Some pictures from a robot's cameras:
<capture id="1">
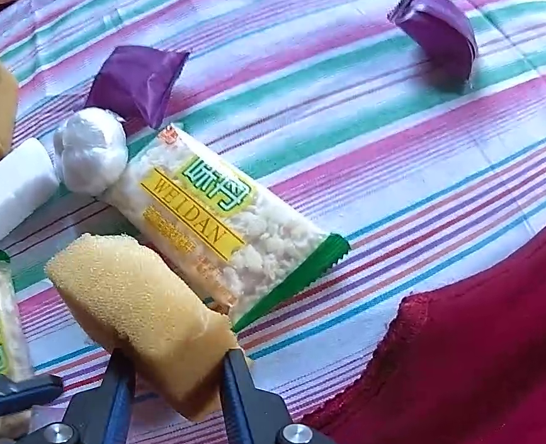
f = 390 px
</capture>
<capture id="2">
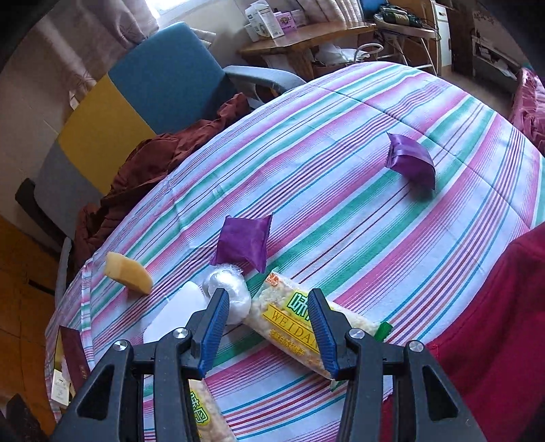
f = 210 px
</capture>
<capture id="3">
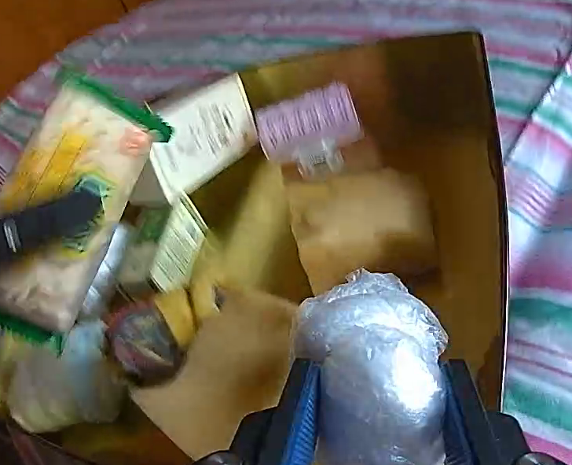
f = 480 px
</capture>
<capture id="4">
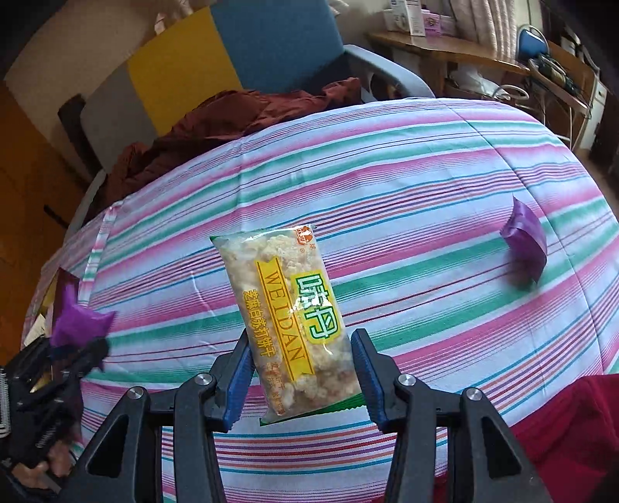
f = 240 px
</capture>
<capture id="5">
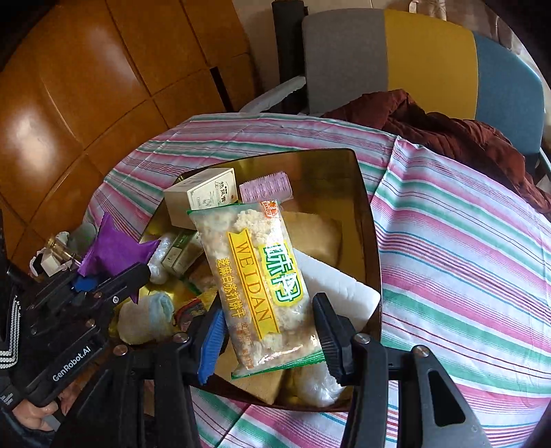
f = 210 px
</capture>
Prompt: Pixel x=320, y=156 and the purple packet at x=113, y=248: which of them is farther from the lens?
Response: Pixel x=320, y=156.

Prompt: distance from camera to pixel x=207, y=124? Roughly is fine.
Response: 584 millimeters.

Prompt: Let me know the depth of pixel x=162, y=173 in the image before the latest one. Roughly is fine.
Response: 426 millimeters.

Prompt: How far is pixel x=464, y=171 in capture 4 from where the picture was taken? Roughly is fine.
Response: 197 millimeters.

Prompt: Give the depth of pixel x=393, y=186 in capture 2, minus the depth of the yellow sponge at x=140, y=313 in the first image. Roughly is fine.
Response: 86 millimeters.

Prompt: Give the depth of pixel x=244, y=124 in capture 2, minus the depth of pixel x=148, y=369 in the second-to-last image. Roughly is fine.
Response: 145 millimeters.

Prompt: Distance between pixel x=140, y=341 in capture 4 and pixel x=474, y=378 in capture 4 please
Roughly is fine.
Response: 308 millimeters.

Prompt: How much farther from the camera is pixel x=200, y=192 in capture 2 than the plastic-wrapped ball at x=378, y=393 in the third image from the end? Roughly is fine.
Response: 188 millimeters.

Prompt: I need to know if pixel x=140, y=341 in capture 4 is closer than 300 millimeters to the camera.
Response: Yes.

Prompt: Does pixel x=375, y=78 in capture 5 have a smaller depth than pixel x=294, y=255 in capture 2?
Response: No.

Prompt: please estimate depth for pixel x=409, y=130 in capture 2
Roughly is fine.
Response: 197 millimeters.

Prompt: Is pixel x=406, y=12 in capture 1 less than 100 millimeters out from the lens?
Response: No.

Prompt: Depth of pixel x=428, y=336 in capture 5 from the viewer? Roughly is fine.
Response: 145 millimeters.

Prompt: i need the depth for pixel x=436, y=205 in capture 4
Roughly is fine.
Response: 189 millimeters.

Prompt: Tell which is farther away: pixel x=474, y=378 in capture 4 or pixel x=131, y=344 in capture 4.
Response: Pixel x=131, y=344 in capture 4.

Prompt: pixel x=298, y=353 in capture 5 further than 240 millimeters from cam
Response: No.

